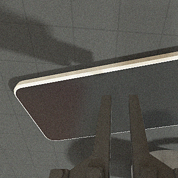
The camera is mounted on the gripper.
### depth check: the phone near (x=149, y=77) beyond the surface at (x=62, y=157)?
No.

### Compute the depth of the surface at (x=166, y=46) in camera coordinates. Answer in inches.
Looks like 4.9 inches.

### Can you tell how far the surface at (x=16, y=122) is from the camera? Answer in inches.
Its depth is about 7.7 inches.

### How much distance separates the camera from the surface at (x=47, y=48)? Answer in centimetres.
Estimated at 13.9 centimetres.

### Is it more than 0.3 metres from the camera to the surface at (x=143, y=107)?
No.

